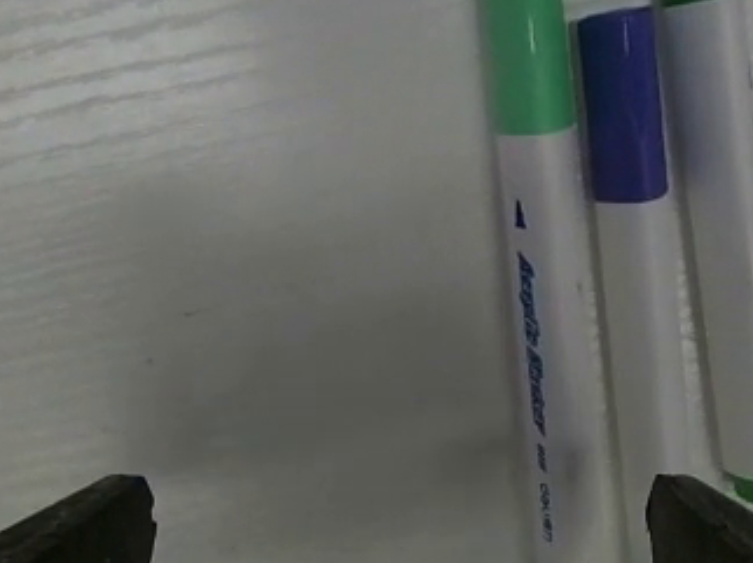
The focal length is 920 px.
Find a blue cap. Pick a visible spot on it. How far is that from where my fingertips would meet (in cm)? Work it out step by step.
Where the fingertips would meet: pixel (398, 491), depth ≈ 14.9 cm
Blue cap: pixel (618, 40), depth ≈ 14.6 cm
Ahead = object depth − fingertip depth = 14.6 − 14.9 = -0.3 cm
Right of the fingertips ≈ 3.5 cm
Down from the fingertips ≈ -7.2 cm
Straight-line distance = √(ahead² + right² + down²) = √((-0.3)² + 3.5² + (-7.2)²) = 8.0 cm
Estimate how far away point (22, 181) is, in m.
0.15
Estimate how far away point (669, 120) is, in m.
0.15
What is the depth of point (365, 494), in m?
0.18
